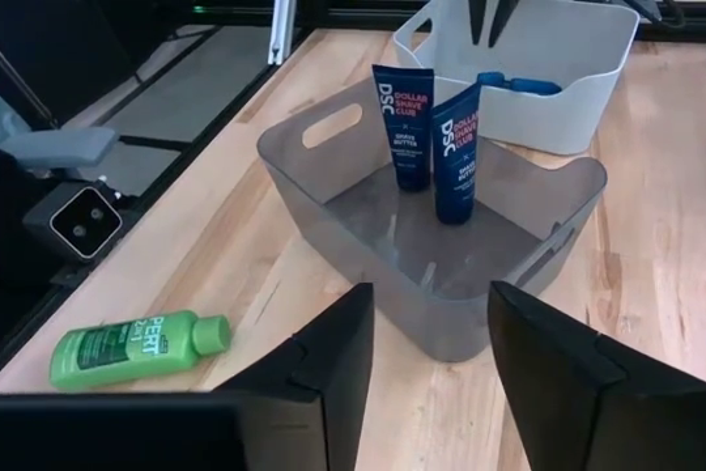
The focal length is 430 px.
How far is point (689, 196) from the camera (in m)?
0.33
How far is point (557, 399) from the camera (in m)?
0.07
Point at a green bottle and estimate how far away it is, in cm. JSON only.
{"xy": [153, 346], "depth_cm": 25.1}
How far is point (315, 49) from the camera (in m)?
0.56
